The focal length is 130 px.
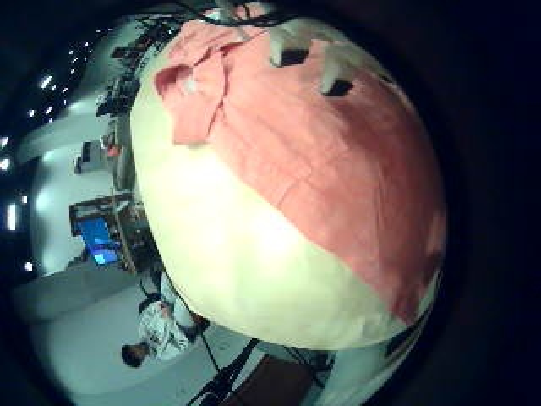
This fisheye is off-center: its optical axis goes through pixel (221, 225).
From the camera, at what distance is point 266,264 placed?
0.379ft

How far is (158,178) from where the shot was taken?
225 mm

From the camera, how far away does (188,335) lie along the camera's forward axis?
0.887 meters

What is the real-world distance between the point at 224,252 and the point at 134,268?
96.9cm

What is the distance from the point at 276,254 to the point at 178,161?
174 millimetres

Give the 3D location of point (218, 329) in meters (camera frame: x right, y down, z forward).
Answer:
(-0.033, 1.563, 1.561)

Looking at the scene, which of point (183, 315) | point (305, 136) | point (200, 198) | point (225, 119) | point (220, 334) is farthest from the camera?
point (220, 334)

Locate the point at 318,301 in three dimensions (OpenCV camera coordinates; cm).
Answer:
(8.9, 7.0, 8.5)

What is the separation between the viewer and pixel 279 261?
0.346 ft

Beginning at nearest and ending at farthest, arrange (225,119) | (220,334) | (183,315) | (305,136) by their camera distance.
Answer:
(305,136) → (225,119) → (183,315) → (220,334)

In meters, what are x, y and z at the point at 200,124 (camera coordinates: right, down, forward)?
(-0.020, -0.097, 0.101)

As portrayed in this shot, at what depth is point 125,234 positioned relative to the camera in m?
0.858

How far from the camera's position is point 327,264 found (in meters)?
0.078

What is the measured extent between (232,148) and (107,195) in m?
4.613

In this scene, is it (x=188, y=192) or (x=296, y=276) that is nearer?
(x=296, y=276)

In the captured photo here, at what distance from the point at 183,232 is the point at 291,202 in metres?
0.170

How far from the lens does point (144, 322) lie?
0.986m

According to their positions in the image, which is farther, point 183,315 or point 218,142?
point 183,315

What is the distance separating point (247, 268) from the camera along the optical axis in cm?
13.2

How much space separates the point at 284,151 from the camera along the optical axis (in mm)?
69

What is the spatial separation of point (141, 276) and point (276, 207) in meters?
2.431

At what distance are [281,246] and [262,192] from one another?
5.0 centimetres

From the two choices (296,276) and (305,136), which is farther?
(296,276)
